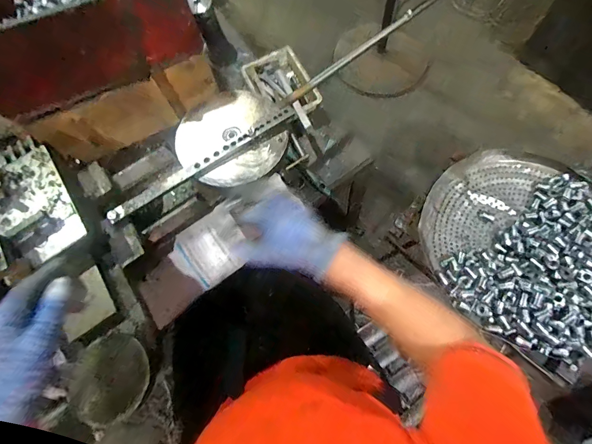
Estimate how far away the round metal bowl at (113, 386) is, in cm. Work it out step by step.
Endpoints: (107, 335), (107, 427)
True size ≈ 11.6 cm
Size in the image = 427 − 335 = 92 px
Focal length ≈ 350 px
Depth = focal length × true size / size in the image = 350 × 11.6 / 92 = 44.1 cm
